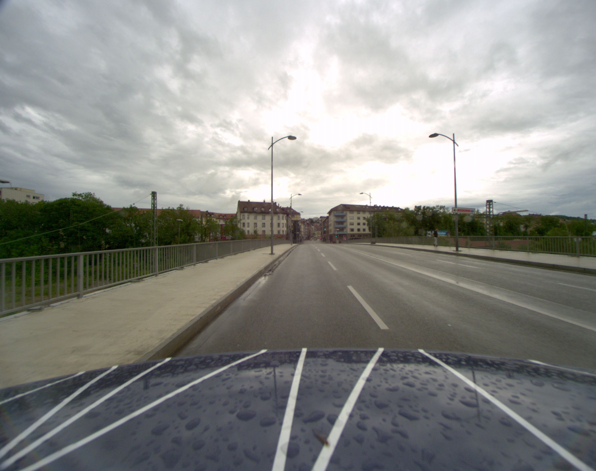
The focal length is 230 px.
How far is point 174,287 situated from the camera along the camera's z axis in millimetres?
6736

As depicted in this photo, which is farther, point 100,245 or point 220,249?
point 100,245

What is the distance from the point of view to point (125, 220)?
65460mm

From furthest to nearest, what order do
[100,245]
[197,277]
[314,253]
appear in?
1. [100,245]
2. [314,253]
3. [197,277]

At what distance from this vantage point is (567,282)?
6837mm

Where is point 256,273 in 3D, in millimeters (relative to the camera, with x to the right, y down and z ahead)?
(-1643, 1514, 9093)

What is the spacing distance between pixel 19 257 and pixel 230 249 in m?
66.2

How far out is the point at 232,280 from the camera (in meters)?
7.68

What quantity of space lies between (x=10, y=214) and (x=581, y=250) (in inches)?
3507

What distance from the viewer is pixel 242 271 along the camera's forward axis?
9.47 metres

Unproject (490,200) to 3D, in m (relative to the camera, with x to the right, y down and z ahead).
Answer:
(21.37, -3.90, 24.43)

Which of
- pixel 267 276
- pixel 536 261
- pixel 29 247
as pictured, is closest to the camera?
pixel 267 276

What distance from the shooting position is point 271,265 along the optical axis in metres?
11.8

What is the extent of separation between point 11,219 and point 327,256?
271ft

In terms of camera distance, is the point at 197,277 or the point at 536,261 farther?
the point at 536,261

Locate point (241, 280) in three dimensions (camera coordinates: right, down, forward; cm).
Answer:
(-192, 152, 777)

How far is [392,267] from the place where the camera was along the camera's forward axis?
33.8 ft

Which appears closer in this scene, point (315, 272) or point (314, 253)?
point (315, 272)

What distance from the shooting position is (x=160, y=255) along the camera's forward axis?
304 inches

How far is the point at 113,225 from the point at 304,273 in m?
65.3

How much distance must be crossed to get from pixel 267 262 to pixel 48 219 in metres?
70.8

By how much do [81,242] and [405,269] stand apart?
236 ft

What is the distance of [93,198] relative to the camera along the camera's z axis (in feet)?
214
